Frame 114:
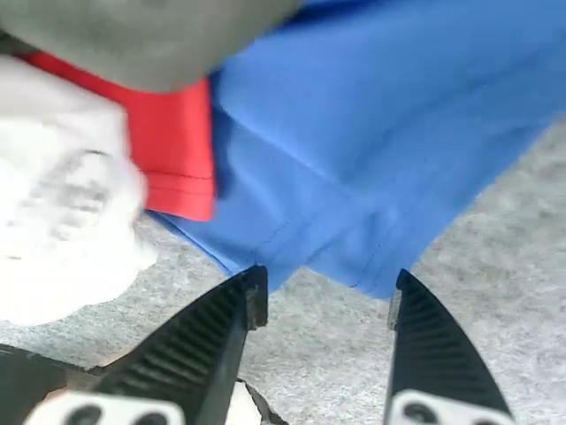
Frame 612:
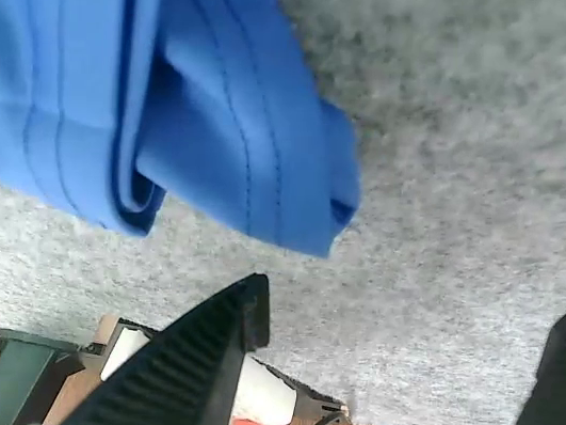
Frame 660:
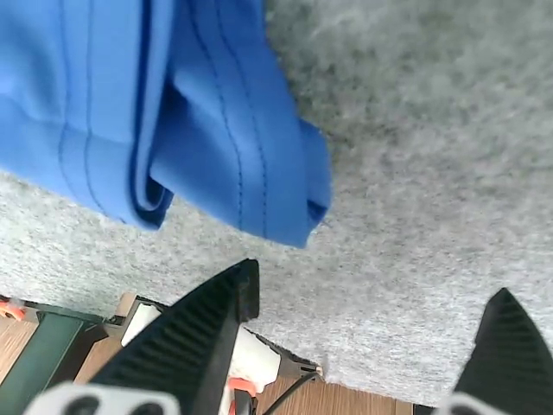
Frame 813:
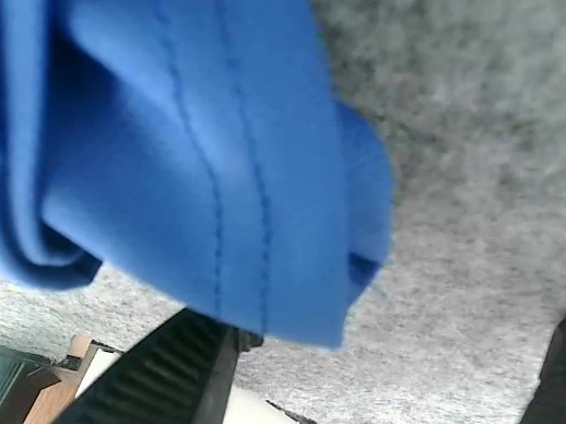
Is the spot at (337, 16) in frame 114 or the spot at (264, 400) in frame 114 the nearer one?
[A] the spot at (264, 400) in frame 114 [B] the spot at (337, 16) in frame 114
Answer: [B]
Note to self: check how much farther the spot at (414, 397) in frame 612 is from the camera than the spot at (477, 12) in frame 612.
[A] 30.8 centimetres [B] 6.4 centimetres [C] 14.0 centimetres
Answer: [C]
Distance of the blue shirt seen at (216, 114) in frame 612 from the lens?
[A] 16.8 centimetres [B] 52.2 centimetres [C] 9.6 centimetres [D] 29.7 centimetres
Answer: [C]
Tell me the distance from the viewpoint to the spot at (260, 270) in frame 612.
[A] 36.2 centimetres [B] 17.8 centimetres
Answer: [B]
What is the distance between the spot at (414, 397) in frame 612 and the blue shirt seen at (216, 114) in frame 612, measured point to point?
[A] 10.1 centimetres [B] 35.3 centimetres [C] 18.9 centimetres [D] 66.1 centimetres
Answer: [C]
